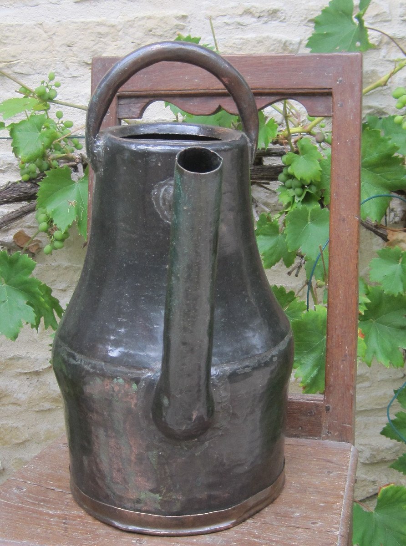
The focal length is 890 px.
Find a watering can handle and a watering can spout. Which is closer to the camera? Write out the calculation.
Watering can handle: pixel (177, 56), depth ≈ 90.2 cm
Watering can spout: pixel (190, 297), depth ≈ 79.3 cm
Depths: 79.3 < 90.2
Closer to the camera: watering can spout
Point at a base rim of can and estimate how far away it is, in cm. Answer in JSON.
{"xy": [179, 521], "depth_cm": 87.9}
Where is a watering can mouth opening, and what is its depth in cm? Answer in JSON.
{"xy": [171, 133], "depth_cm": 94.5}
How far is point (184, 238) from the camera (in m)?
0.782
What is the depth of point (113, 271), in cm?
88.6
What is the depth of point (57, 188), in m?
1.414
